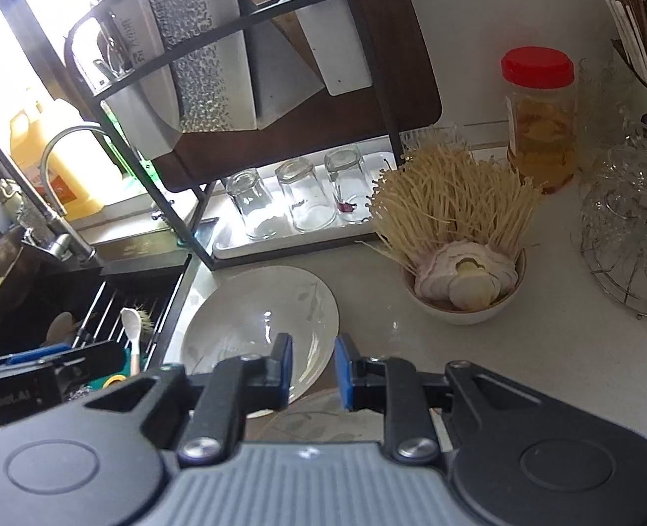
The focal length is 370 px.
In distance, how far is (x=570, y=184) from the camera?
409 mm

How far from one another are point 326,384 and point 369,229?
194mm

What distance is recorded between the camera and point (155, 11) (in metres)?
0.250

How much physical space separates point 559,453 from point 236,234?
0.518 meters

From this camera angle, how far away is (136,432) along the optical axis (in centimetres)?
5.6

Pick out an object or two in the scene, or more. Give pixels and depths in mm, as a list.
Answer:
- red-lidded jar [538,120]: 360 mm

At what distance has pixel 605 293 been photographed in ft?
1.000

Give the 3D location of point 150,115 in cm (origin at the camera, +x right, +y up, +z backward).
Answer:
(-18.4, 15.6, -33.9)

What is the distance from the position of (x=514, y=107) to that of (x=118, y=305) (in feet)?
2.455

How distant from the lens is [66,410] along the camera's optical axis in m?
0.057

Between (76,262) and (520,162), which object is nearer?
(520,162)

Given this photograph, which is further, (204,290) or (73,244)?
(73,244)

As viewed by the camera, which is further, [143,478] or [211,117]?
[211,117]

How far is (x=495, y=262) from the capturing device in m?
0.263

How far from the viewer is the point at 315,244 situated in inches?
18.44

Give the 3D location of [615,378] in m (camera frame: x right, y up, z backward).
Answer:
(0.274, -0.110, -0.250)

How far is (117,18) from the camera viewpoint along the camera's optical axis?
25.1 centimetres

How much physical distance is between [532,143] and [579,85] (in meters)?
0.104
